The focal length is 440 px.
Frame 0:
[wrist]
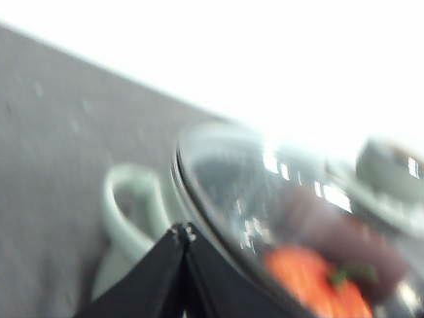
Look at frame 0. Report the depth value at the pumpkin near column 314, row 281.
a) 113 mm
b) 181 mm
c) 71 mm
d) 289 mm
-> d) 289 mm
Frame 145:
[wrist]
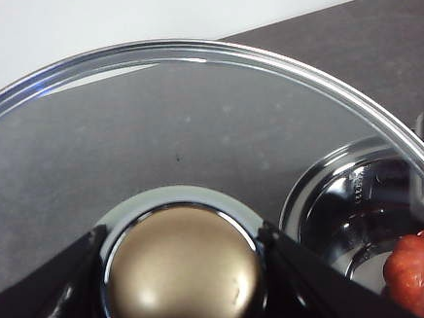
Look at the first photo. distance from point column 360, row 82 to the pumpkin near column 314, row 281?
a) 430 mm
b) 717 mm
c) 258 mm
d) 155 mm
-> b) 717 mm
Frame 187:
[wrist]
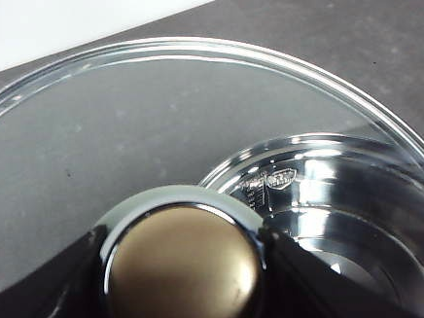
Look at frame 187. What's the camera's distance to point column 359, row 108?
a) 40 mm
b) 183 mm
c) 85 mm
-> b) 183 mm
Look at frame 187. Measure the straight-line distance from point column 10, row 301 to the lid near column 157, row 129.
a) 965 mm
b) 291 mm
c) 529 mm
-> c) 529 mm
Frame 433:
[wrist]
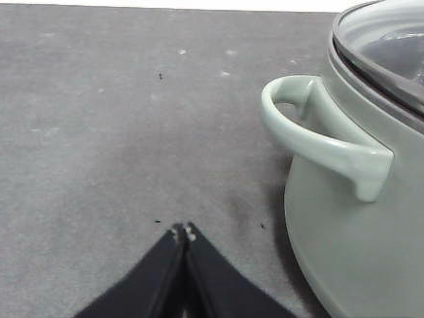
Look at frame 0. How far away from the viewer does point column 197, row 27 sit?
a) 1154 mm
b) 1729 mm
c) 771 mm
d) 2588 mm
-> c) 771 mm
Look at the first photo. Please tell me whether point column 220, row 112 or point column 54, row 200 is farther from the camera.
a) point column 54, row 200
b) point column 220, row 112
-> b) point column 220, row 112
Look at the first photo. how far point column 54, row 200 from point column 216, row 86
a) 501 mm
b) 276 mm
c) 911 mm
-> a) 501 mm
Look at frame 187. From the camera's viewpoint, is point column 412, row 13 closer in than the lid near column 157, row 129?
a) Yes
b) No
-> b) No
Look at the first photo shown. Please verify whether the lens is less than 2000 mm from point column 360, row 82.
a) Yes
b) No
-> a) Yes
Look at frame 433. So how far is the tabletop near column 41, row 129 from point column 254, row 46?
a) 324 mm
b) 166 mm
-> a) 324 mm
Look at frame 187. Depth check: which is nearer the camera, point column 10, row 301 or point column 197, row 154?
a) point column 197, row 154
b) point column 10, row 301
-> b) point column 10, row 301
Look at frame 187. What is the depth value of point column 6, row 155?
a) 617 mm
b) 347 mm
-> a) 617 mm
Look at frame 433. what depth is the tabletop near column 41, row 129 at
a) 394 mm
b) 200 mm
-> a) 394 mm
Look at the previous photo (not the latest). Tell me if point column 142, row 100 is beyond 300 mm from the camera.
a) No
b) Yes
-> b) Yes
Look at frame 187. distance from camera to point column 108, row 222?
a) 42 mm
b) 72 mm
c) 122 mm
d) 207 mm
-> c) 122 mm
